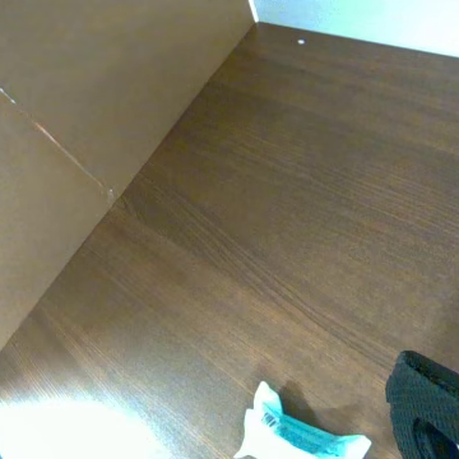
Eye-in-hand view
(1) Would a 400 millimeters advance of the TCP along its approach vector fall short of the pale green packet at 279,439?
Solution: no
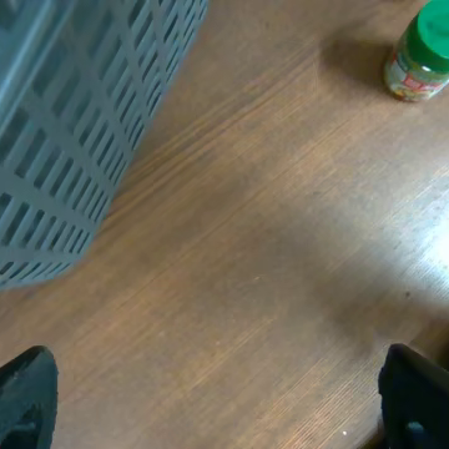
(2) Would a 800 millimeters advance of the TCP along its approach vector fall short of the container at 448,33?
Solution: no
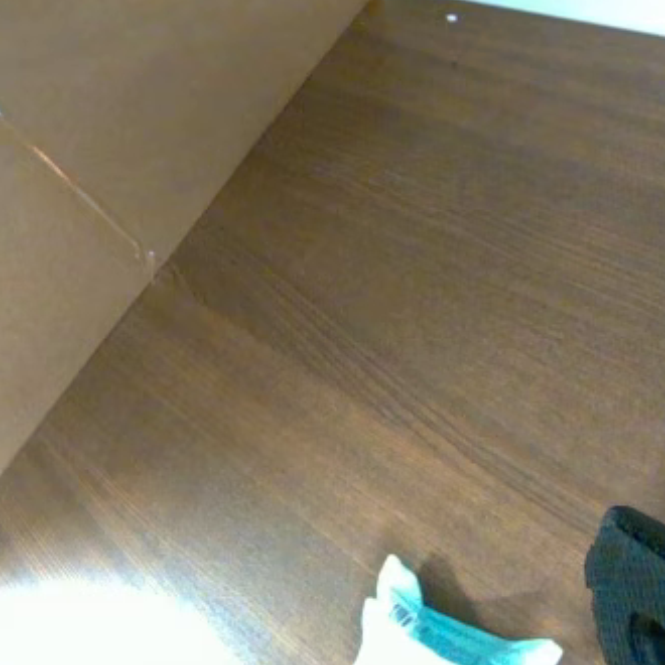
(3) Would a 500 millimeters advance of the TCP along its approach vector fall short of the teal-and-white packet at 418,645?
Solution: no
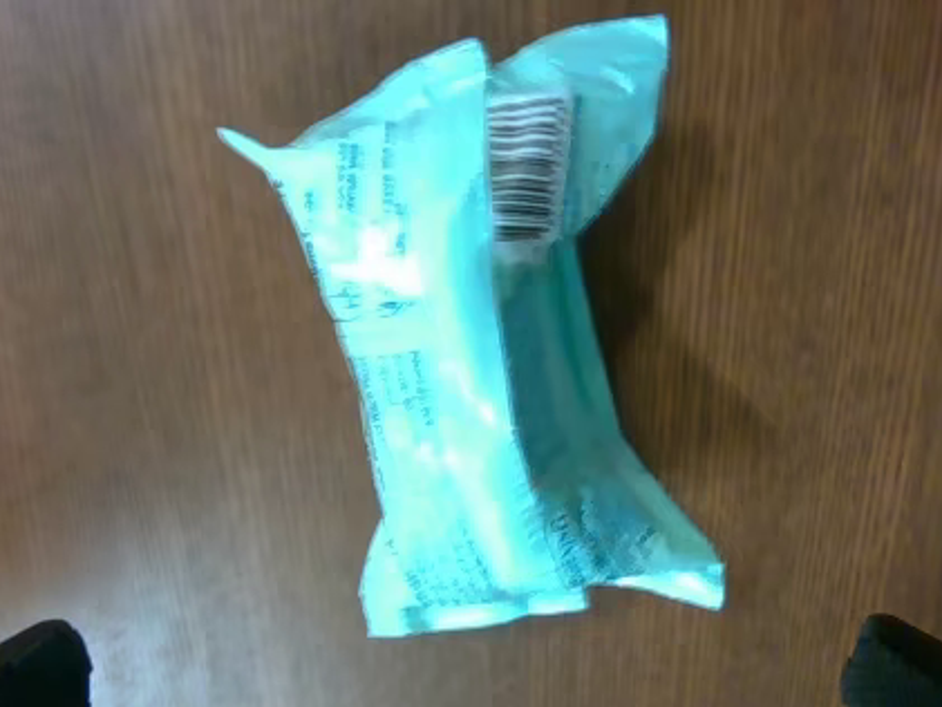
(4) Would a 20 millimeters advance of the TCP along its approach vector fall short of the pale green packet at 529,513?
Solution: yes
